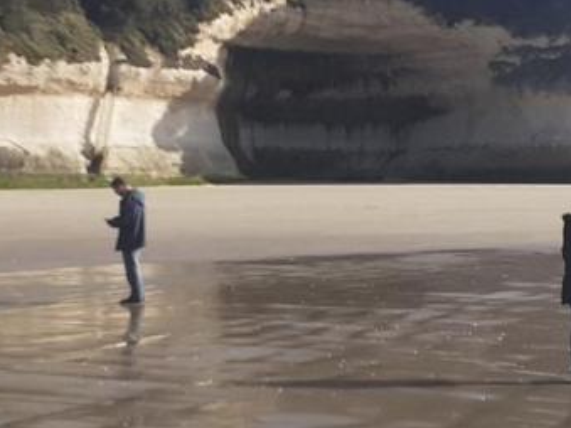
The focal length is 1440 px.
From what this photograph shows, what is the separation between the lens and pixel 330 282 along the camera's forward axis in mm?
17084

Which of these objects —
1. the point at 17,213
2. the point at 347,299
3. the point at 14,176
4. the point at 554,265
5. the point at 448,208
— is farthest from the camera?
the point at 14,176

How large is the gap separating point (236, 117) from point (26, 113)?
13.9 m

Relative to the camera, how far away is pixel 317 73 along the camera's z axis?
5853 centimetres

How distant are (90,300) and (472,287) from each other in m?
4.61

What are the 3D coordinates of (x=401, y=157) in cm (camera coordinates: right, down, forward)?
(466, -227, 5792)

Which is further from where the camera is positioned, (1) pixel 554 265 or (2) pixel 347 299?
(1) pixel 554 265

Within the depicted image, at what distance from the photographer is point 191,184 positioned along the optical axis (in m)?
44.1

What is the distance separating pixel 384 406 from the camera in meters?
8.78

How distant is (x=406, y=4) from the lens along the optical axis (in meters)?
55.5

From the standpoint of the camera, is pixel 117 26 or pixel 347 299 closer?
pixel 347 299

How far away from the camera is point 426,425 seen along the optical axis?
8.15 meters

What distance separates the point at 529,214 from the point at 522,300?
17.0m

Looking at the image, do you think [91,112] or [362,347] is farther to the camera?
[91,112]

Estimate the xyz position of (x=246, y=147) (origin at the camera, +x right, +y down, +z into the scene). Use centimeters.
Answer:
(-146, -251, 5430)

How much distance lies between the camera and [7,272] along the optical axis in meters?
17.7

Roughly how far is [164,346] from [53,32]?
34.0 meters

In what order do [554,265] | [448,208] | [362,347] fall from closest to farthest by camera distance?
1. [362,347]
2. [554,265]
3. [448,208]

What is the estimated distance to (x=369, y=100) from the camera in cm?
5953

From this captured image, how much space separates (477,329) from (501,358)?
1759 mm

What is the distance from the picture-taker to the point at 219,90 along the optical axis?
5166 cm

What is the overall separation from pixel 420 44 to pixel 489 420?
4981 centimetres

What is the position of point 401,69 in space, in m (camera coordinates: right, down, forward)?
(4.77, -5.92, 59.17)
